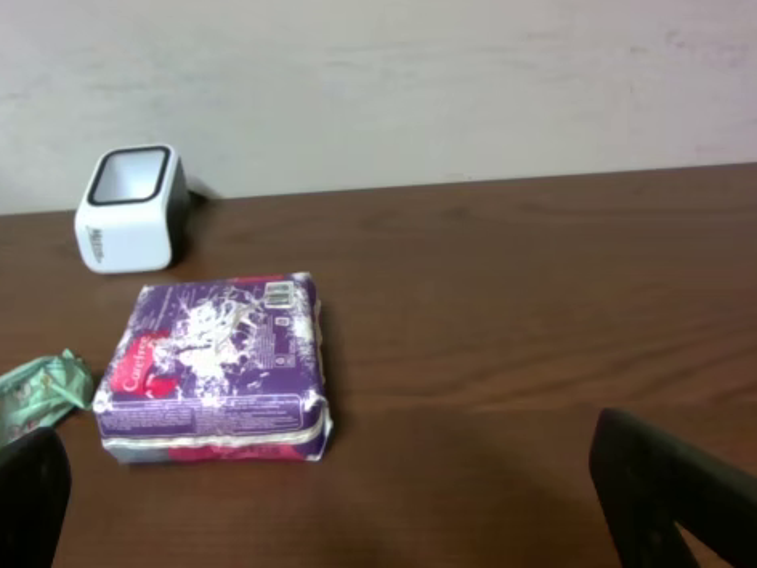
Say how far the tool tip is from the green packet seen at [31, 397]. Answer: 306 mm
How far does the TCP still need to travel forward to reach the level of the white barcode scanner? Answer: 380 mm
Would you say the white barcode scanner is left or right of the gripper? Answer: Left
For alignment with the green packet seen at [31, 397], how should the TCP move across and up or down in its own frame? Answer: Left by 187 mm and down by 139 mm
